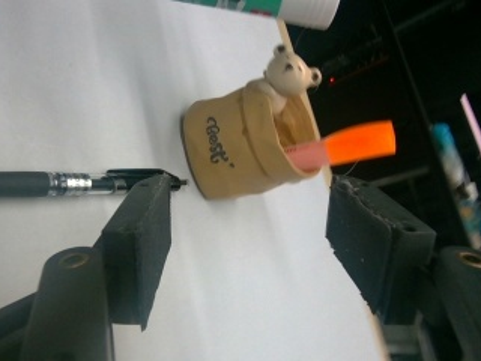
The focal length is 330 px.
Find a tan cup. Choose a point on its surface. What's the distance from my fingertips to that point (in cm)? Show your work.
Where the fingertips would meet: pixel (246, 199), depth ≈ 11.2 cm
Tan cup: pixel (235, 137), depth ≈ 21.2 cm
Forward = object depth - fingertip depth = 21.2 - 11.2 = 10.0 cm
Right of the fingertips ≈ 0.1 cm
Down from the fingertips ≈ -3.4 cm
Straight-line distance = sqrt(forward^2 + right^2 + down^2) = sqrt(10.0^2 + 0.1^2 + (-3.4)^2) = 10.6 cm
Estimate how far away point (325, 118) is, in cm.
170.7
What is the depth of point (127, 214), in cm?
7.4
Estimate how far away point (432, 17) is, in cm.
157.1
